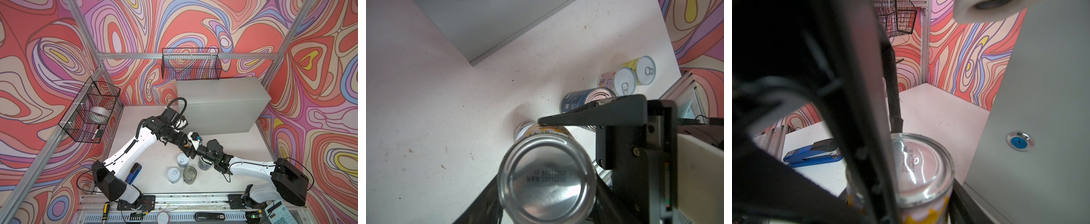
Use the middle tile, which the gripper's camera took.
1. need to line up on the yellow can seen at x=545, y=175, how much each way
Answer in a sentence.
The sideways and vertical offset from the gripper's axis to the yellow can seen at x=545, y=175 is 0.1 centimeters to the right and 1.7 centimeters up.
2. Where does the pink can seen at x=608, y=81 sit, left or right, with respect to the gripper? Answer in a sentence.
To grasp the pink can seen at x=608, y=81, the jaws have to slide right.
